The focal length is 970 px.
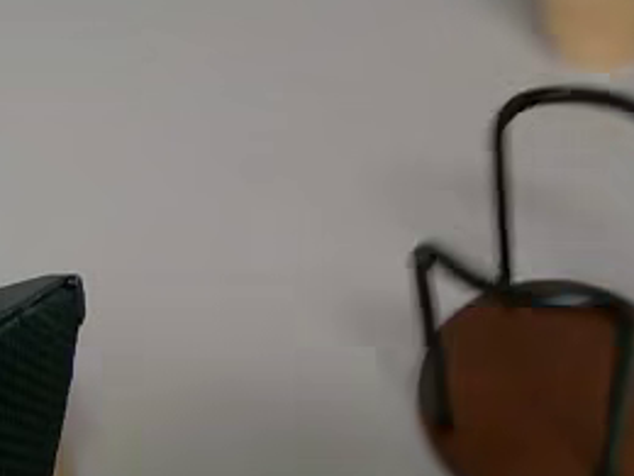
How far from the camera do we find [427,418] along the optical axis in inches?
14.29

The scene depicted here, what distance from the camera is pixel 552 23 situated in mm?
474

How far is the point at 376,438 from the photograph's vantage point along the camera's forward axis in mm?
373

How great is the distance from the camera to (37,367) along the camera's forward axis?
0.090m

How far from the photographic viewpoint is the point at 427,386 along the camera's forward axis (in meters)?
0.362
